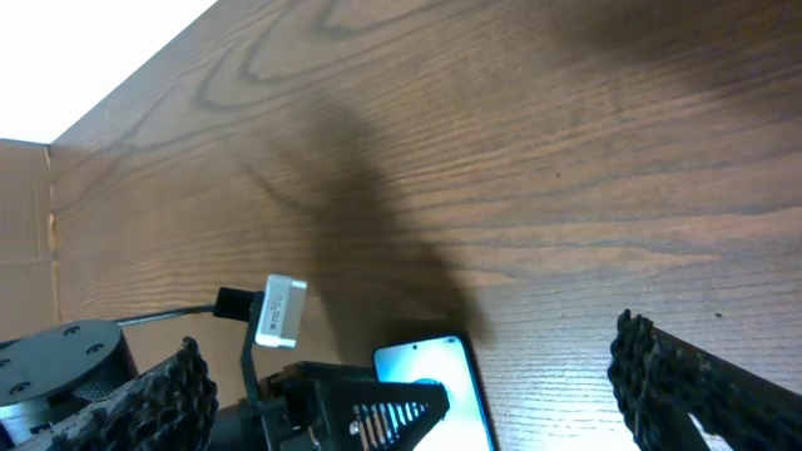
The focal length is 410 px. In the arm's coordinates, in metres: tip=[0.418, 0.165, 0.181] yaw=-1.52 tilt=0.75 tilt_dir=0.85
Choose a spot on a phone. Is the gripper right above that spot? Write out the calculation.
Phone: pixel (430, 361)
Where the gripper would land: (569, 297)
Error right in the picture ~ -0.095 m
Error up in the picture ~ -0.051 m
Picture right, in the arm's axes = (cos(yaw), sin(yaw)) = (cos(-1.52), sin(-1.52)) = (0.051, -0.999)
Picture up, in the arm's axes = (-sin(yaw), cos(yaw)) = (0.999, 0.051)
Move = error right * picture right + error up * picture up = -0.095 * (0.051, -0.999) + (-0.051) * (0.999, 0.051) = (-0.056, 0.092) m
Goal = tip + move = (0.418, 0.165) + (-0.056, 0.092) = (0.362, 0.257) m
Length of the move = sqrt((-0.056)**2 + 0.092**2) = 0.108 m
Lined up (within 0.02 m)? 0.108 >= 0.02, so no
